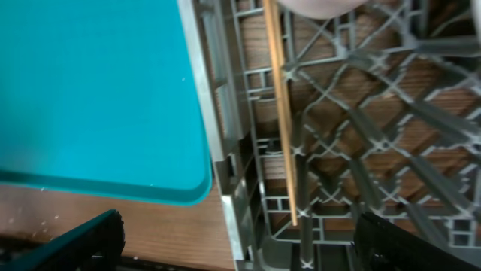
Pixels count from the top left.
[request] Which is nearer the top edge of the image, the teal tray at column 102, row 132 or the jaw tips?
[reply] The teal tray at column 102, row 132 is nearer the top of the image than the jaw tips.
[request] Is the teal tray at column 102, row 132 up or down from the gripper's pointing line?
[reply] You'd move down.
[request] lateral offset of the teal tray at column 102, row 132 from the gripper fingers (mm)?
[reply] Close to 183 millimetres left.
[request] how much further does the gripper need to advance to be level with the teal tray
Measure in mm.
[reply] That'd be 222 millimetres.
